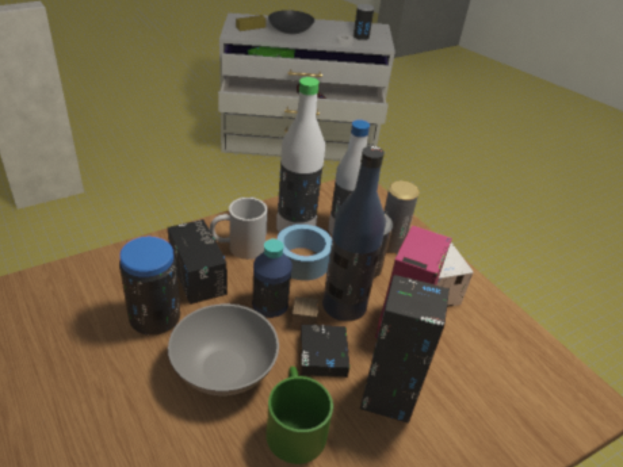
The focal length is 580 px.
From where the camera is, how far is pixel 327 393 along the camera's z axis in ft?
2.462

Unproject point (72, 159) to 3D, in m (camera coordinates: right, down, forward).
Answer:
(-0.898, -0.280, 2.141)

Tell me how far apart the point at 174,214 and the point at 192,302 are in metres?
1.304

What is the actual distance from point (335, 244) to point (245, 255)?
0.748ft

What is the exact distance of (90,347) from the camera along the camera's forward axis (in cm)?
86.5

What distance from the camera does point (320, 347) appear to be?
2.876ft

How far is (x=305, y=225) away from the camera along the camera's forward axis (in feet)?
3.491

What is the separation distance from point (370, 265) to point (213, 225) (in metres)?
0.300

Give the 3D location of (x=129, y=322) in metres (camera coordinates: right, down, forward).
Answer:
(-0.289, 0.142, 0.901)

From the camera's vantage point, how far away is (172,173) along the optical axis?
2404 millimetres

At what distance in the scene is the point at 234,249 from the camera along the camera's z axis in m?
1.044

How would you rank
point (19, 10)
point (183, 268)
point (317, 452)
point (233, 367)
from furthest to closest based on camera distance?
point (19, 10) > point (183, 268) > point (233, 367) > point (317, 452)

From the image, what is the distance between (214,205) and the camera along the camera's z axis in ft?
7.432

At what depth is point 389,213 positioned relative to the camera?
1043 millimetres

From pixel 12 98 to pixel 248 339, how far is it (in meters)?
1.489

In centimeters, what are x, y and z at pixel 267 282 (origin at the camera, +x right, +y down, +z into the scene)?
(-6.8, 7.6, 89.4)

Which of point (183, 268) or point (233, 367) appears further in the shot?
point (183, 268)

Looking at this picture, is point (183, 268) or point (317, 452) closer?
point (317, 452)

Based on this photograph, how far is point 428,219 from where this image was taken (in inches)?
90.98

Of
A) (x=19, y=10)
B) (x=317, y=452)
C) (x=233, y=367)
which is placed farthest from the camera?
(x=19, y=10)

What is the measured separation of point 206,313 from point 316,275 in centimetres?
22.7

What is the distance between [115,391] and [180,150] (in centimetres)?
185.7
